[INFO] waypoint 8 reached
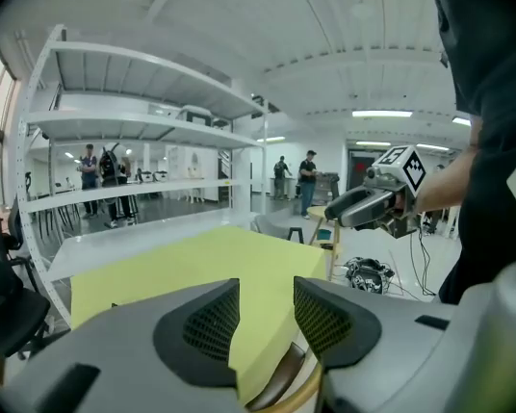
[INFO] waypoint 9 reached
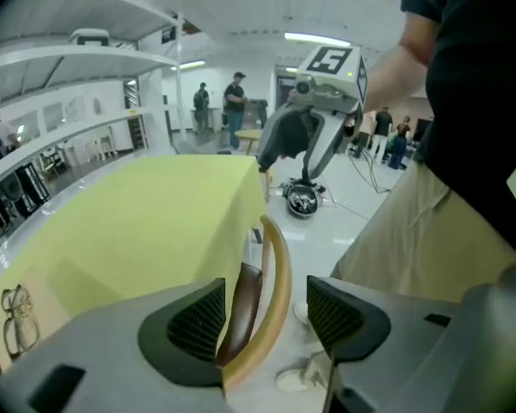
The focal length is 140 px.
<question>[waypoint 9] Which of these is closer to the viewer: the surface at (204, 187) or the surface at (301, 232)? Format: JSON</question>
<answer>{"value": "surface at (204, 187)"}</answer>
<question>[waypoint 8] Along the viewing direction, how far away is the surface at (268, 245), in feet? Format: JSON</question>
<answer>{"value_ft": 2.1}</answer>
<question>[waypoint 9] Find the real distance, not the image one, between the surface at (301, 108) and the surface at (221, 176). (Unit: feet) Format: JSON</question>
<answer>{"value_ft": 0.9}</answer>
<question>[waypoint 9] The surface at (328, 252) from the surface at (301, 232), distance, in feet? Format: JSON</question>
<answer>{"value_ft": 1.0}</answer>
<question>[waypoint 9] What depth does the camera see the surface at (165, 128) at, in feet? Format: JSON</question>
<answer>{"value_ft": 5.0}</answer>
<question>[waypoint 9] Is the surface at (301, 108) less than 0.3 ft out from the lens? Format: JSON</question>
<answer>{"value": false}</answer>
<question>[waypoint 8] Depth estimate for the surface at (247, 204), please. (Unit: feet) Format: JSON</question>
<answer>{"value_ft": 7.3}</answer>
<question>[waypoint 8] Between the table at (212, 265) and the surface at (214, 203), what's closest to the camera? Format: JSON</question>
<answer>{"value": "table at (212, 265)"}</answer>
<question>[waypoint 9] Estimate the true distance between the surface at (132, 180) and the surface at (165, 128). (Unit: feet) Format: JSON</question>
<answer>{"value_ft": 5.3}</answer>
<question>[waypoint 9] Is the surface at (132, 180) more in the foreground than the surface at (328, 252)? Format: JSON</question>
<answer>{"value": true}</answer>
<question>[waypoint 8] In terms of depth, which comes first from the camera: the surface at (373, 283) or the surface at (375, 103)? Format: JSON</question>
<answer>{"value": "surface at (373, 283)"}</answer>
